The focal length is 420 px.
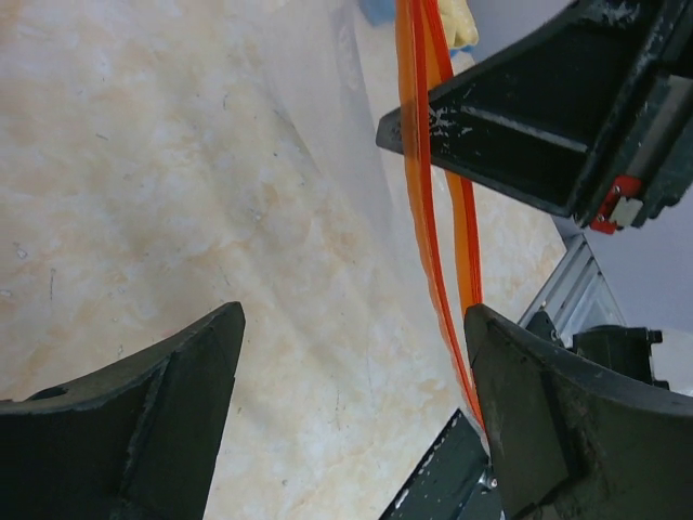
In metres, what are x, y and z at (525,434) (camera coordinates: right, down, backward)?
(0.040, 0.040, -0.096)

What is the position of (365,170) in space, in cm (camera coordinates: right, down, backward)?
(1.4, -9.1, -42.7)

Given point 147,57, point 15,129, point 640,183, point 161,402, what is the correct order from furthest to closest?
point 147,57 > point 15,129 > point 640,183 > point 161,402

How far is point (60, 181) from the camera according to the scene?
263mm

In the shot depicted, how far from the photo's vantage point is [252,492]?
291 mm

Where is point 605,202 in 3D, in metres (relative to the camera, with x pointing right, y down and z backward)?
(0.081, -0.019, -0.134)

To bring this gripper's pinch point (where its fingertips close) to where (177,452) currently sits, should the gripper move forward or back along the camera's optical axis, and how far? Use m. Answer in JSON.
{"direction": "back", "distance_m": 0.054}

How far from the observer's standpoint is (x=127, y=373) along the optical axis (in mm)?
87

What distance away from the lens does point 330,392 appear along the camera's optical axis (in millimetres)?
346

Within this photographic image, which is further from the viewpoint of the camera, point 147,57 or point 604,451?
point 147,57

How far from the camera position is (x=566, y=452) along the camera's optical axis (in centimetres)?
7.8

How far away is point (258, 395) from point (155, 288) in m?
0.10

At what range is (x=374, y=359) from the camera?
0.38 meters

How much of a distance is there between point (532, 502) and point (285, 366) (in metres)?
0.25

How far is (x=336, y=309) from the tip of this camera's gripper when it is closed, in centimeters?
22.0

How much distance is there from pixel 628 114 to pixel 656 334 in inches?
13.28

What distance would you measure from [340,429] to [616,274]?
0.57 metres

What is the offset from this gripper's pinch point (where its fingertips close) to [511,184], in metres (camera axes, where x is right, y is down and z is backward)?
(0.059, -0.048, -0.009)

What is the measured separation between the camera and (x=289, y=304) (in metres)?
0.34

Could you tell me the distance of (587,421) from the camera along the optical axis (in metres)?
0.07

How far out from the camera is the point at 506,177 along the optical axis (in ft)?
0.52

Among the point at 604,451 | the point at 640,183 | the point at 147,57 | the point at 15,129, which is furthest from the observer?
the point at 147,57

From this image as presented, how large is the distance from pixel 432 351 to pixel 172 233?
26.9 centimetres

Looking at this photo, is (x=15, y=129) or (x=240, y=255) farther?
(x=240, y=255)

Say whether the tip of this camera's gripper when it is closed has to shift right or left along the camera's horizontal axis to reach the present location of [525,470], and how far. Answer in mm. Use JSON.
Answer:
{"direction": "right", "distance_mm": 39}

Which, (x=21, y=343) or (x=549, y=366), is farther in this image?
(x=21, y=343)

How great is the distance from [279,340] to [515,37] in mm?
566
